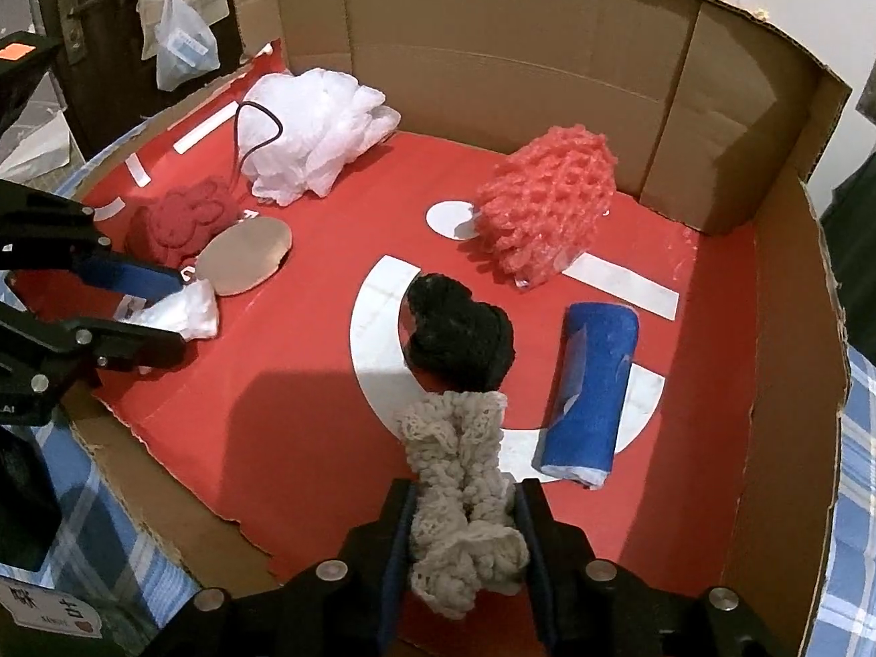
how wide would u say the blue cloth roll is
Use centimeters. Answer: 2.4 centimeters
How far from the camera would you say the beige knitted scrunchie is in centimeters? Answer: 9.3 centimeters
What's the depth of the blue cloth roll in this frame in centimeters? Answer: 15.2 centimeters
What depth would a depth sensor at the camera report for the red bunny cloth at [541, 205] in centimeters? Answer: 15.1 centimeters
